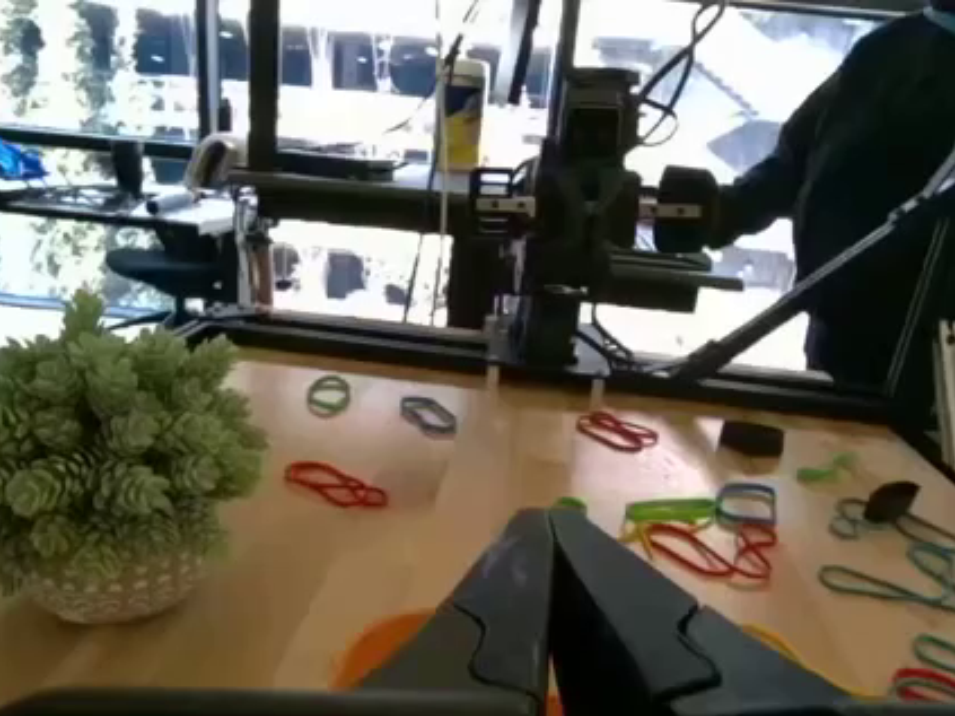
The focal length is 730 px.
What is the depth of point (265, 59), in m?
1.056
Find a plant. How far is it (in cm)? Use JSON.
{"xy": [89, 452], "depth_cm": 29.5}
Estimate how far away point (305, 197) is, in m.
1.092
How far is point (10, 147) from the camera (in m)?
2.418
